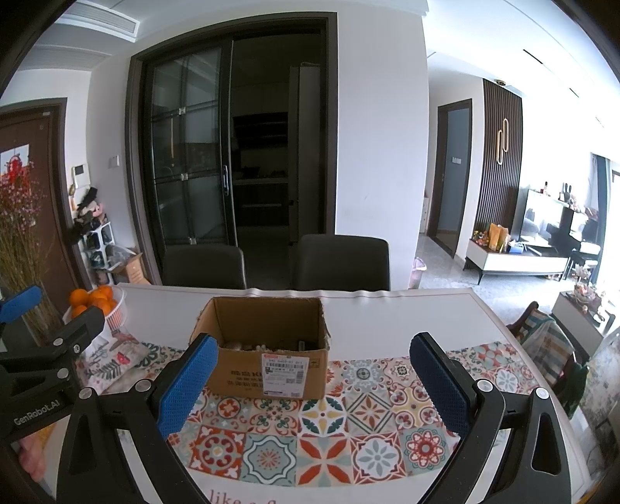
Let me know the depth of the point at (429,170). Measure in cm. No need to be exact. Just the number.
320

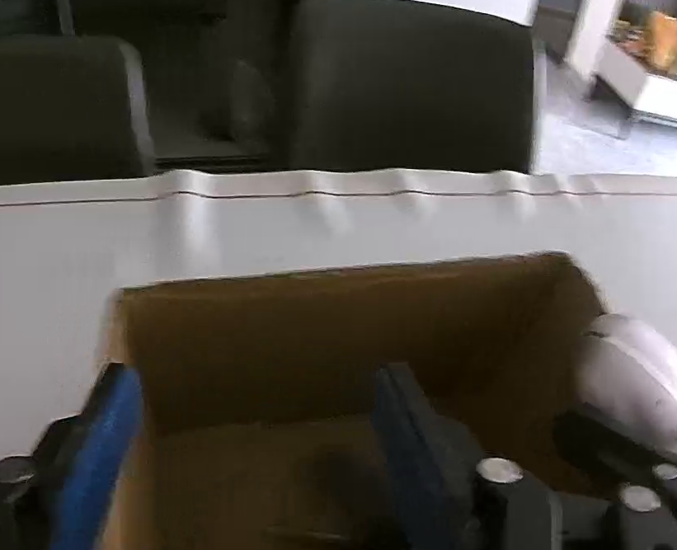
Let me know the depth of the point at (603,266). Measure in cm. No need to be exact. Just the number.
50

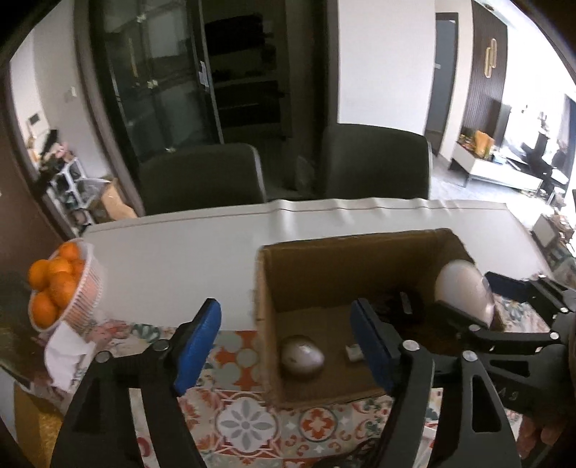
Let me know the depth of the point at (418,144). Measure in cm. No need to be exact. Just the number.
57

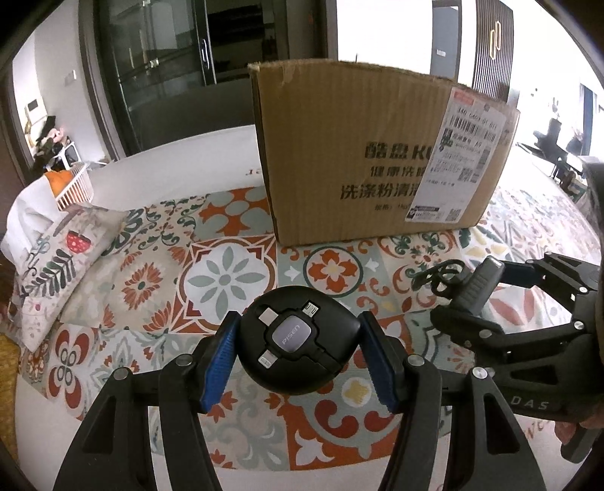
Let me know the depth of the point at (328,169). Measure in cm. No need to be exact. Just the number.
15

